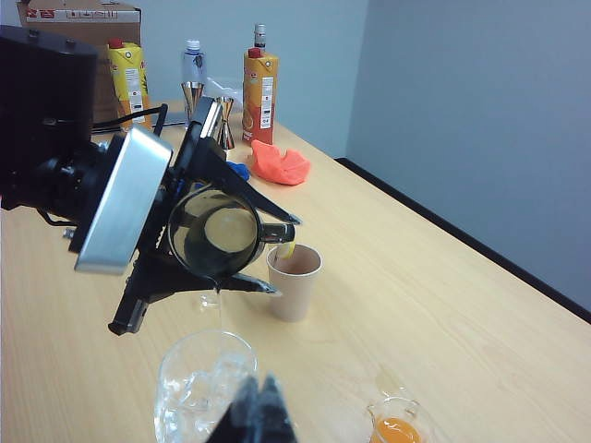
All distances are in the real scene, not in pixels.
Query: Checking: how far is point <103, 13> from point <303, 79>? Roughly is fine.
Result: About 1.6 metres, straight-line.
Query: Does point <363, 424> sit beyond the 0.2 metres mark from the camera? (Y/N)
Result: Y.
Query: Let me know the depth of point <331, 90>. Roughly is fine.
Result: Somewhere near 2.6 metres.
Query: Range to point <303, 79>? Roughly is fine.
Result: Point <303, 79> sits about 2.4 metres away.
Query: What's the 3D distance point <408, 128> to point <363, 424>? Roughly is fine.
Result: Straight line: 2.1 metres.
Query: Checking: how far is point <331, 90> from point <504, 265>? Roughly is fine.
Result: approx 1.4 metres
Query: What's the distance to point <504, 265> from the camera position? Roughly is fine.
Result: Approximately 2.0 metres.
